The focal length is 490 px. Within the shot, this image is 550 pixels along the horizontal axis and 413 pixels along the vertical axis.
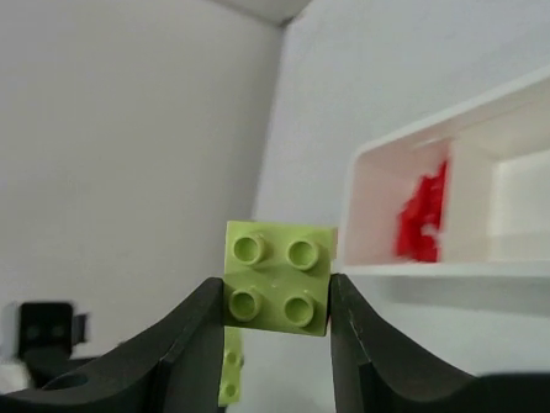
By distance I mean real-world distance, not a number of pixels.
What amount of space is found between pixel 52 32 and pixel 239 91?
30.5 centimetres

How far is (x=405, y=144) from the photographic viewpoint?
0.331 meters

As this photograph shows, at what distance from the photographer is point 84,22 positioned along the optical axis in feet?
2.546

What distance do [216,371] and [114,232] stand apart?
67.8 centimetres

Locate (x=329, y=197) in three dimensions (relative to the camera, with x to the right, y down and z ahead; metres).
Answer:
(0.059, -0.009, 0.517)

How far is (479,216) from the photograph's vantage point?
0.300 m

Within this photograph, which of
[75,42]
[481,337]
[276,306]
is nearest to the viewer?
[276,306]

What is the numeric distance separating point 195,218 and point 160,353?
737mm

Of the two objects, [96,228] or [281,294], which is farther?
[96,228]

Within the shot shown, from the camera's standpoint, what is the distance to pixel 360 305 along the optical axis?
0.113 m

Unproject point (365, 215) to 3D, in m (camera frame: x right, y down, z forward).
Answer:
(0.069, 0.007, 0.368)

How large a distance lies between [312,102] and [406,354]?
56.0 centimetres

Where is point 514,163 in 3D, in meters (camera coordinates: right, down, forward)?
(0.148, -0.027, 0.294)

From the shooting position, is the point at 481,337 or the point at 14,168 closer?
the point at 481,337

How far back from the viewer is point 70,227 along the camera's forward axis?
2.412ft

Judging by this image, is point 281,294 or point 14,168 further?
point 14,168

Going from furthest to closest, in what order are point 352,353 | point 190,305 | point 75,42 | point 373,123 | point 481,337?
point 75,42
point 373,123
point 481,337
point 190,305
point 352,353

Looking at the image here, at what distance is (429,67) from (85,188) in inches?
21.55

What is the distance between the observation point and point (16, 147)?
0.717 meters

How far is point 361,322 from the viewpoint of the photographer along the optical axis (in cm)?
10.1

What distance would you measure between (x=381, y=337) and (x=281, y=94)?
670 millimetres

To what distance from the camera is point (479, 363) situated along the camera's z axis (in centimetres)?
28.8

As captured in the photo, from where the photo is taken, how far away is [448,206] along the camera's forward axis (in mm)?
294
